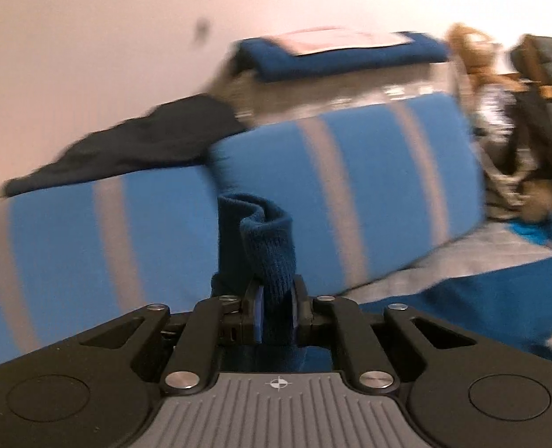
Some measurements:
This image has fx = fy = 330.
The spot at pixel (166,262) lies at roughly 0.479 m from the camera.
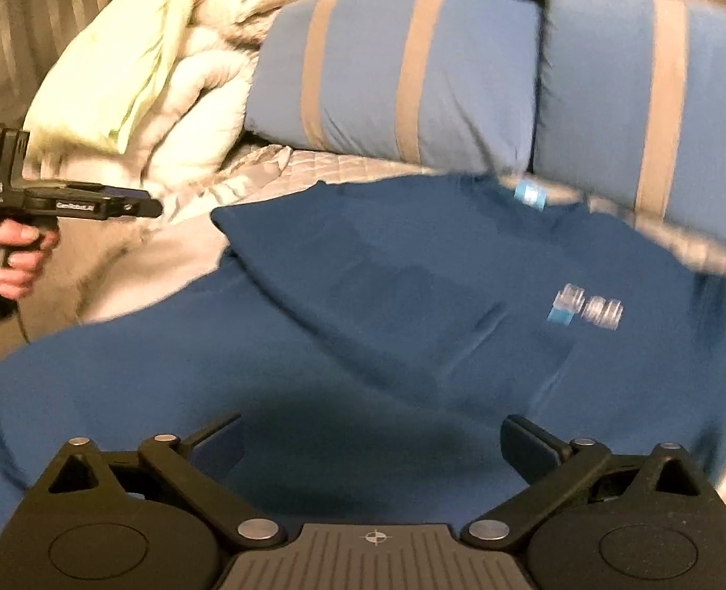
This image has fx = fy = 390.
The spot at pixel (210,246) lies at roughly 0.504 m from the camera.
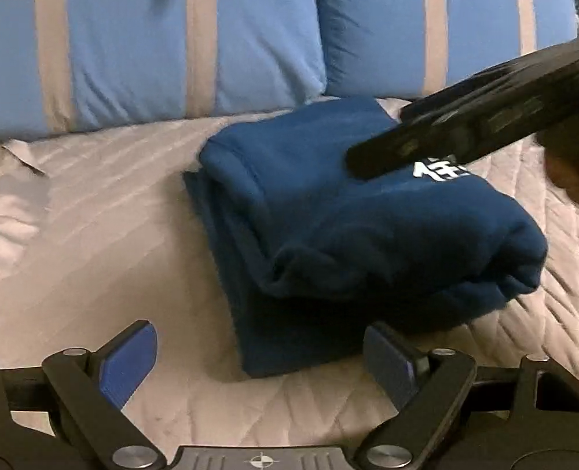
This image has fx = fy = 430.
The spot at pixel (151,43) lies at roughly 0.497 m from the camera.
